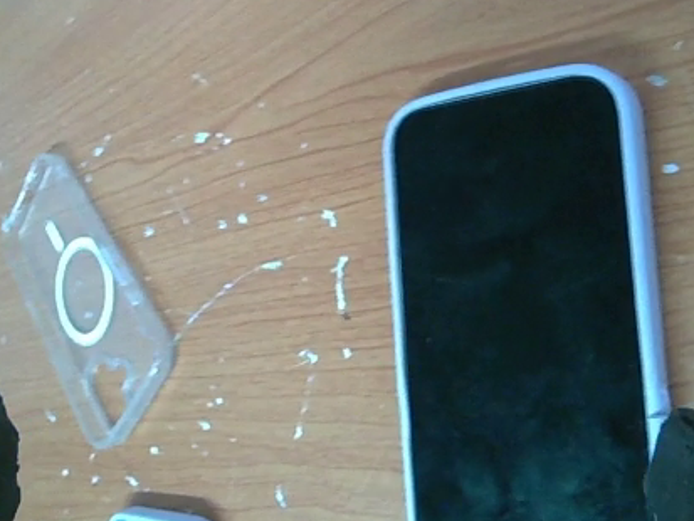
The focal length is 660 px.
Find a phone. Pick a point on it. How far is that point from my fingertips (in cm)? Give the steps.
Where the fingertips would meet: at (337, 424), depth ≈ 9.6 cm
Phone: at (535, 405), depth ≈ 17.6 cm
Forward = object depth - fingertip depth = 17.6 - 9.6 = 8.0 cm
Right of the fingertips ≈ 5.4 cm
Down from the fingertips ≈ 2.3 cm
Straight-line distance = √(forward² + right² + down²) = √(8.0² + 5.4² + 2.3²) = 9.9 cm
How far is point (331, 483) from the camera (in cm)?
23.6
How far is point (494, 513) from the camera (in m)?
0.182
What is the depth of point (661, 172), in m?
0.168
